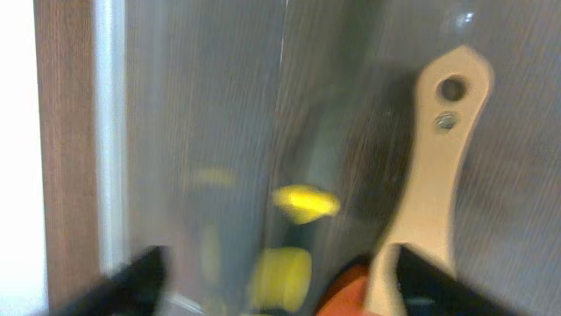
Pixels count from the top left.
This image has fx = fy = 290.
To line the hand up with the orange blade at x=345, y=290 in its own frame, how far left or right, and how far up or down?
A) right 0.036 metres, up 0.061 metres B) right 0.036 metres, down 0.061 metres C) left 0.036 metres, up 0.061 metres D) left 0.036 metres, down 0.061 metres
B) right 0.036 metres, down 0.061 metres
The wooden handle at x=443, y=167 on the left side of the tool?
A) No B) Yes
A) No
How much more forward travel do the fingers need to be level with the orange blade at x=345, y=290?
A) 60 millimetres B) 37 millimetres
B) 37 millimetres
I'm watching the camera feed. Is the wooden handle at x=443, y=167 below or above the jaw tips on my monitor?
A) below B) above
B) above
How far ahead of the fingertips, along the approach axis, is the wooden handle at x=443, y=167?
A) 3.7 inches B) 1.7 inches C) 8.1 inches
B) 1.7 inches
